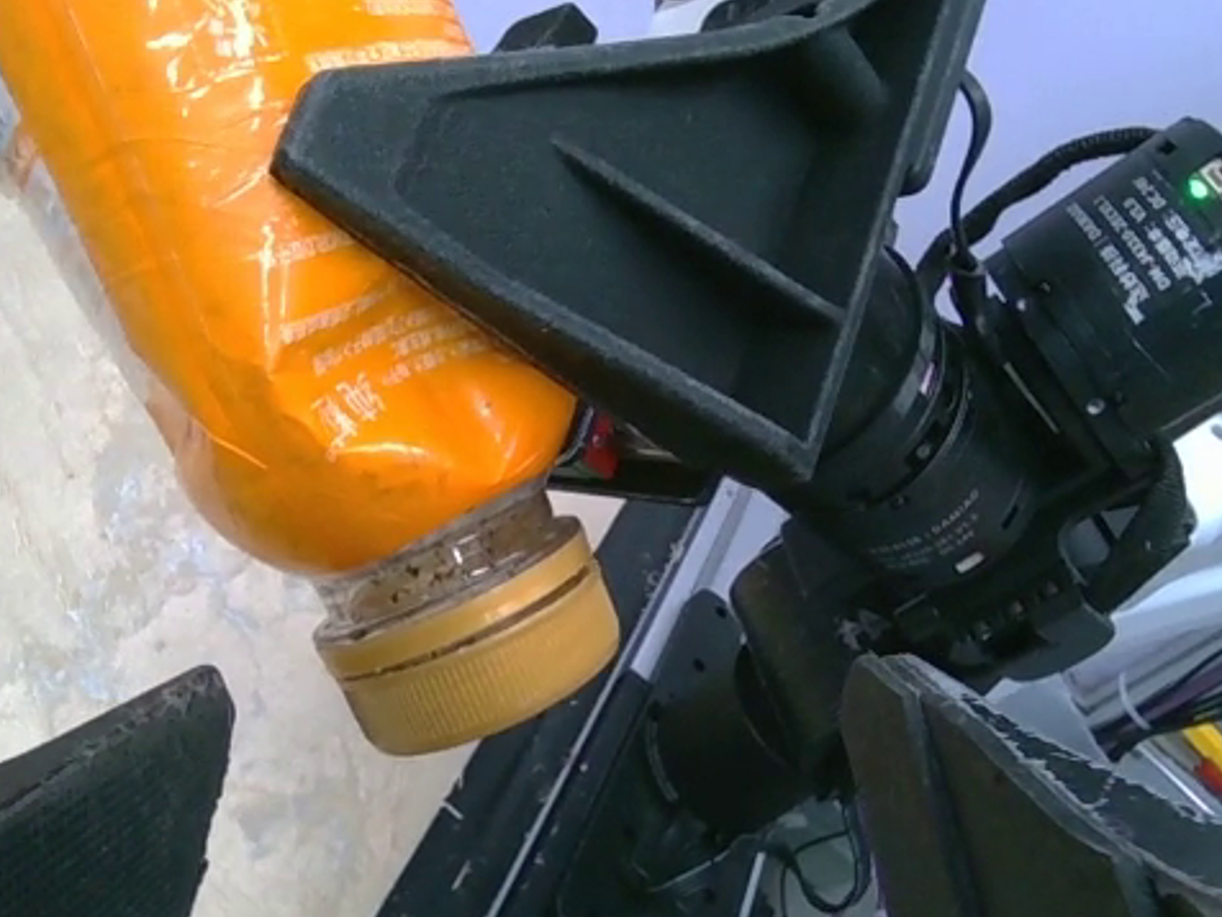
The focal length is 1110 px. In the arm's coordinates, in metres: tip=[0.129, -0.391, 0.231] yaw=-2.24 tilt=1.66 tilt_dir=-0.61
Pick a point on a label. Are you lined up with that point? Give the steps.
Label: pixel (1138, 229)
Going straight down, the gripper lands at: (557, 676)
Error right in the image ~ 0.097 m
Error up in the image ~ 0.116 m
Image right, in the arm's axes = (cos(yaw), sin(yaw)) = (cos(-2.24), sin(-2.24)) = (-0.620, -0.784)
Image up, in the arm's axes = (-sin(yaw), cos(yaw)) = (0.784, -0.620)
Move = error right * image right + error up * image up = 0.097 * (-0.620, -0.784) + 0.116 * (0.784, -0.620) = (0.031, -0.148) m
Goal = tip + move = (0.129, -0.391) + (0.031, -0.148) = (0.160, -0.539) m
Distance to move = sqrt(0.031**2 + (-0.148)**2) = 0.151 m
Lined up (within 0.02 m)? 0.151 >= 0.02, so no
